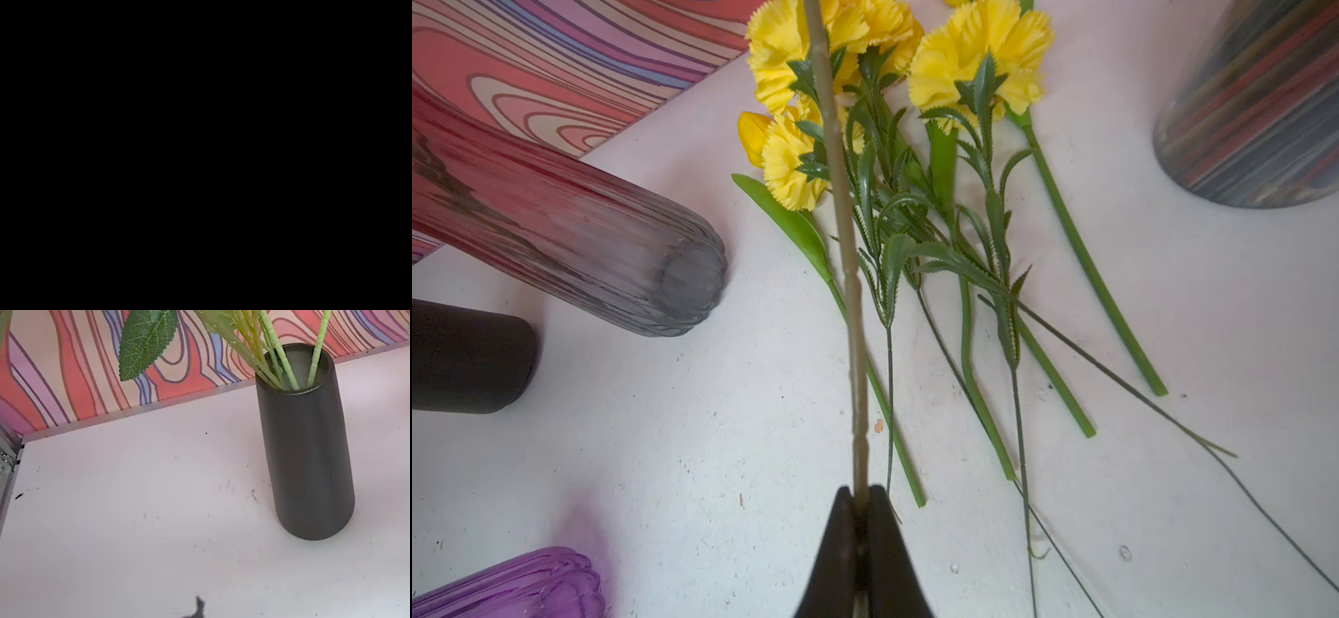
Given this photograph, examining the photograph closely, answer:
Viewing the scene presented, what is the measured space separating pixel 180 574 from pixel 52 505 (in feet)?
0.69

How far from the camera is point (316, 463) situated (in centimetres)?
37.1

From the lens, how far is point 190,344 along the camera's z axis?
65.5 centimetres

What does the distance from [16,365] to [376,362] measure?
531mm

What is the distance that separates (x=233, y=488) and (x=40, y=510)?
245 mm

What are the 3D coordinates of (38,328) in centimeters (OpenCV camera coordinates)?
(-21.0, -17.5, 63.1)

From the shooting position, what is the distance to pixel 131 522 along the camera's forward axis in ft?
1.87

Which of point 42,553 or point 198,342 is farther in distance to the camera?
point 198,342

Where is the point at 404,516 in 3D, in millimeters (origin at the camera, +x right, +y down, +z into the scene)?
(238, 64, 450)

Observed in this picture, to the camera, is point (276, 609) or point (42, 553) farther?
point (42, 553)

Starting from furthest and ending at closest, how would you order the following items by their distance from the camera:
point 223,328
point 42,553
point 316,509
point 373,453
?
1. point 42,553
2. point 373,453
3. point 316,509
4. point 223,328

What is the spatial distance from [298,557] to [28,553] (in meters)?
0.32

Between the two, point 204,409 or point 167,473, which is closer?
point 167,473

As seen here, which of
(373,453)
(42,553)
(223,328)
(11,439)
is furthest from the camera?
(11,439)

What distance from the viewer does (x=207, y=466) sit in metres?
0.59

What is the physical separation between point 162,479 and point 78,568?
130mm

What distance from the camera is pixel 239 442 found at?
59.7 cm

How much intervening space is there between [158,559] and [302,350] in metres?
0.29

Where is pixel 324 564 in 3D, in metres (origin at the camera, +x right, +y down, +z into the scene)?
(0.135, 0.108, 0.450)

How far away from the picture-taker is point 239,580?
18.67 inches

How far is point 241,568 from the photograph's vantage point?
1.583 ft

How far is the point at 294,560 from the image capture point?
46.5cm

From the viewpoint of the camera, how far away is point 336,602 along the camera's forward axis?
42.2 centimetres
